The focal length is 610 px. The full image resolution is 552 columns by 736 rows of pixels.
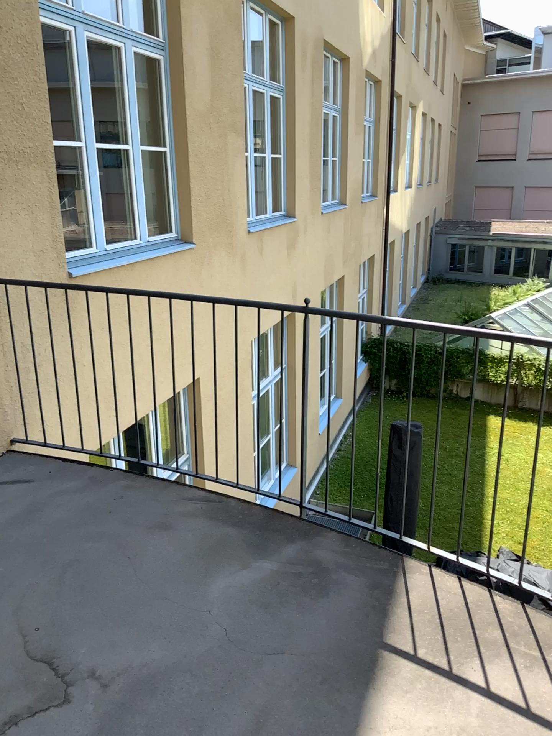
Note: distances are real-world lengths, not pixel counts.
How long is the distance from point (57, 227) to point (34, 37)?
3.51 feet

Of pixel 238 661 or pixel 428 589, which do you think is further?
pixel 428 589

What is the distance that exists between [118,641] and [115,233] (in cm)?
319

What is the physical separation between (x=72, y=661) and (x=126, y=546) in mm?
646

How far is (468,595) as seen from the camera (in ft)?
7.72

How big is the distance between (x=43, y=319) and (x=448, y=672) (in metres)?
3.05

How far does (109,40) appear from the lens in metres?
4.32

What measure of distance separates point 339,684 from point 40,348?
9.19 feet

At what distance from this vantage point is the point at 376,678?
77.8 inches

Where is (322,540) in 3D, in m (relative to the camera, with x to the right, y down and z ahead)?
(0.21, 0.80, 2.72)

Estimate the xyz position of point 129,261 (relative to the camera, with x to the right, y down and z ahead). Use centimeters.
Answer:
(-111, -75, 468)

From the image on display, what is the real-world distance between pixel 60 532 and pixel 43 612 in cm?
53

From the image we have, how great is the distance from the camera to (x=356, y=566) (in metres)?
2.54

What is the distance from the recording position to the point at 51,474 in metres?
3.35

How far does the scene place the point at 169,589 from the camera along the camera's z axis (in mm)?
2412

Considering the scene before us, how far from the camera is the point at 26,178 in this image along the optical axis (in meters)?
3.58

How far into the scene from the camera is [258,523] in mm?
2865

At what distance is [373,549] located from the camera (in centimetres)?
265

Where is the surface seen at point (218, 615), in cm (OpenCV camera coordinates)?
(-21, 95, 227)
